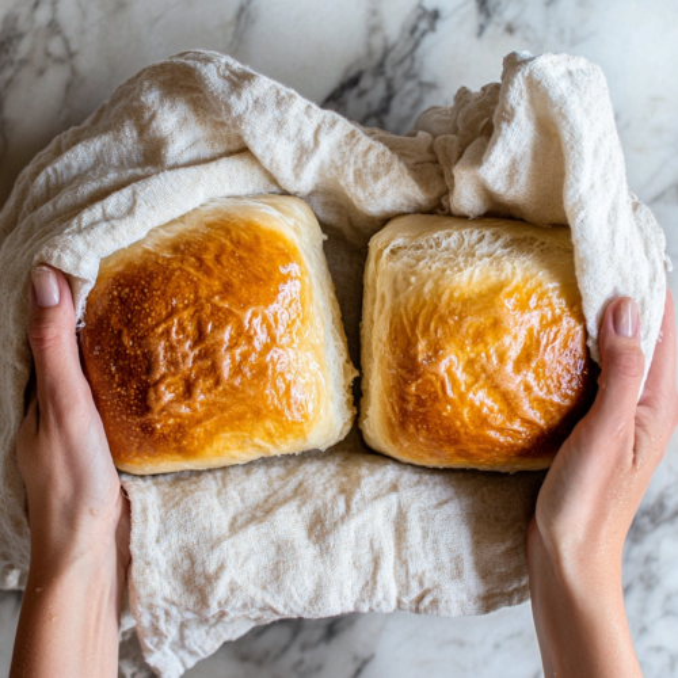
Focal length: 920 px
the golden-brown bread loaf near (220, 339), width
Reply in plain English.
To fit around the golden-brown bread loaf near (220, 339), the fingers should spread 0.126 m.
